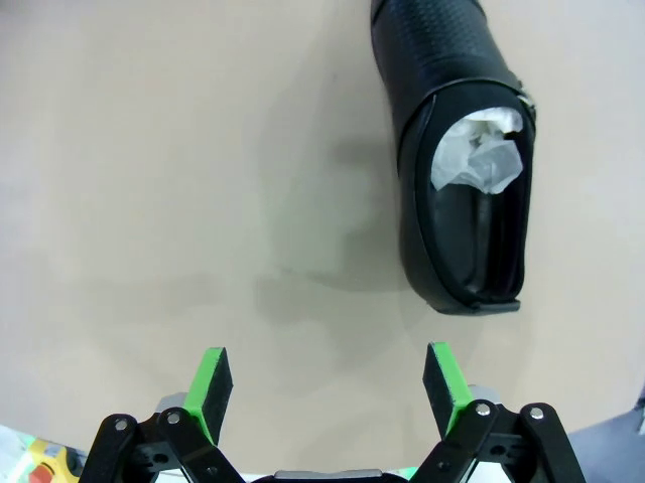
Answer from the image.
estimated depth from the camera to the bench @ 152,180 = 24.8 cm
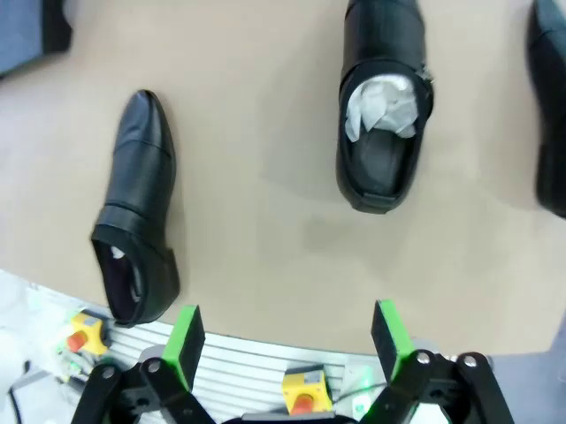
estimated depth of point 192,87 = 34.3 cm
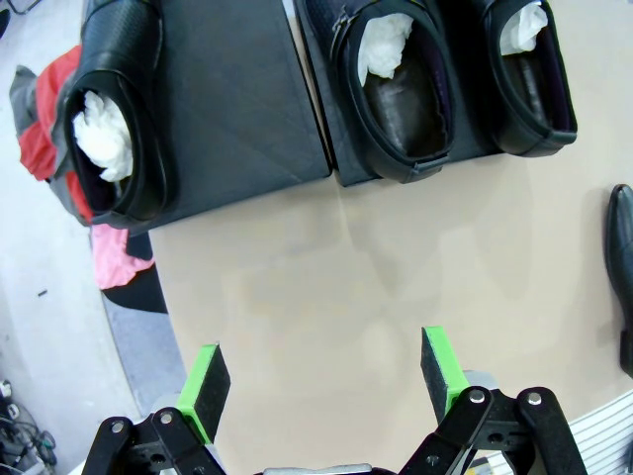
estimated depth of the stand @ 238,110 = 30.9 cm
